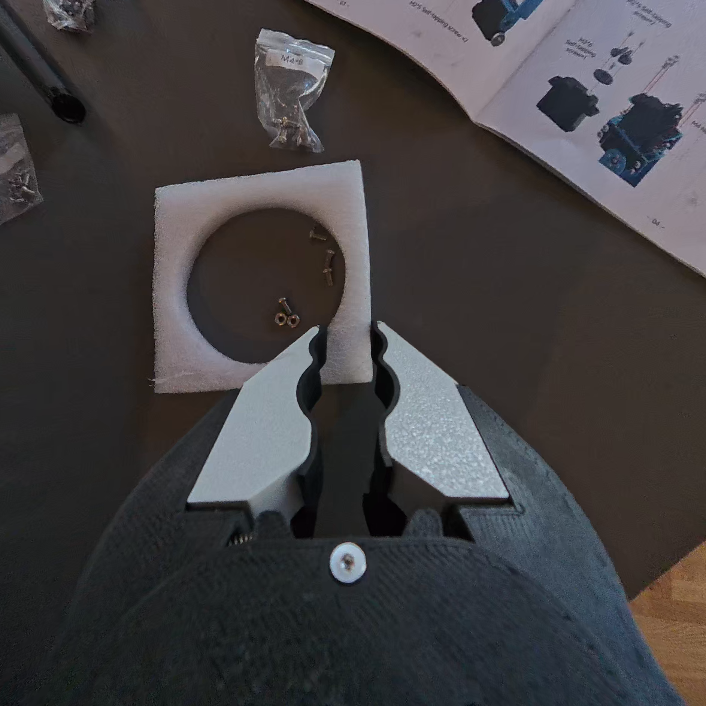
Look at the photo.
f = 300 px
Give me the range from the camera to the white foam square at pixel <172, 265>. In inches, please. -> 6.7 in or so.
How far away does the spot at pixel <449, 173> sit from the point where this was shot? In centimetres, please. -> It's about 16.5 cm away.
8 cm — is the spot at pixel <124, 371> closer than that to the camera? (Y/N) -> N
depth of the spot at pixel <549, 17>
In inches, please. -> Roughly 6.3 in from the viewpoint.
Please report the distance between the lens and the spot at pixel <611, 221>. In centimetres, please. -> Around 15.4 cm.
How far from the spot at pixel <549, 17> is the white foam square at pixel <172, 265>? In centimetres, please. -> 24.3 cm
